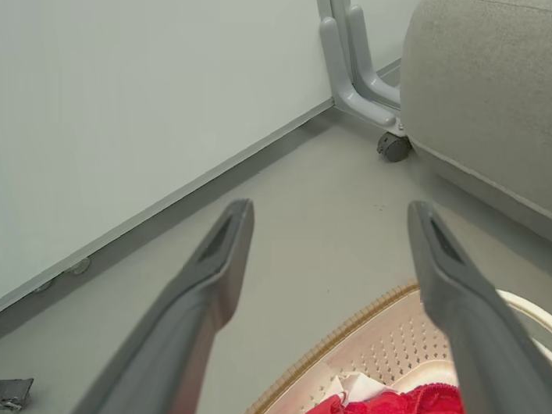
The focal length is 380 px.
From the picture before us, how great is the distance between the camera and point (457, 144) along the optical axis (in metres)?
0.482

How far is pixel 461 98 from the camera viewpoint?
0.440 m

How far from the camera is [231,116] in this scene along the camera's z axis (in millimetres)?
685

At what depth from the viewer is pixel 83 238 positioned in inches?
25.40

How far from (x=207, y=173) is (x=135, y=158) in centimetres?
13.0

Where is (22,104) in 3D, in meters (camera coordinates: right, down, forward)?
(-0.321, -0.131, 0.513)

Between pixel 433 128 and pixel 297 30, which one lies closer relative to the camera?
pixel 433 128

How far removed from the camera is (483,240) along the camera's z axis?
544mm

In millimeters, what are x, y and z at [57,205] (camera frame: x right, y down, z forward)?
(-319, -2, 597)

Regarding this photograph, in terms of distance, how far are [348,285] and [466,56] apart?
13.42 inches

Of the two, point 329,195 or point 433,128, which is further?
point 329,195

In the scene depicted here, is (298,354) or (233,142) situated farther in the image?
(233,142)

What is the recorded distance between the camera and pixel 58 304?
687 millimetres

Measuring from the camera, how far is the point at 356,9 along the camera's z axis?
2.316 feet

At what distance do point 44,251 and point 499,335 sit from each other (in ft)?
2.224

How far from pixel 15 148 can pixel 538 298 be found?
0.709m

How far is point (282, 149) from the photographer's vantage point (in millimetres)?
829

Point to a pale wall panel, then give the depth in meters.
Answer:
[16,78], 0.495 meters
